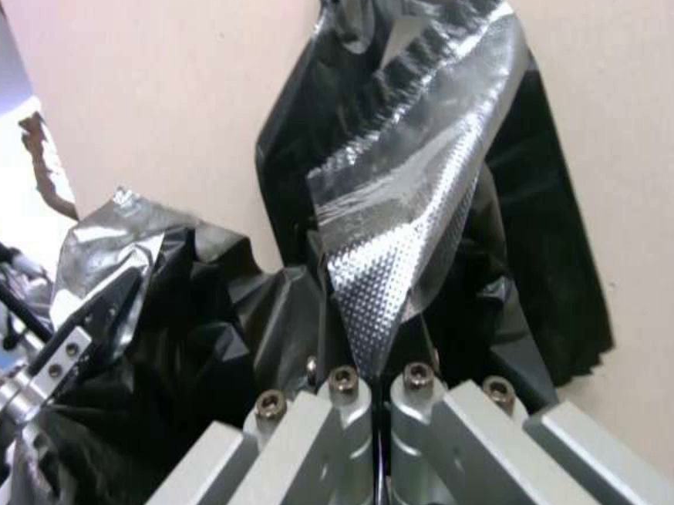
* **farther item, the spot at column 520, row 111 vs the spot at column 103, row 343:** the spot at column 520, row 111
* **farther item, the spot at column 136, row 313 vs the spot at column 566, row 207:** the spot at column 566, row 207
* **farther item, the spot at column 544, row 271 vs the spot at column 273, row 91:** the spot at column 273, row 91
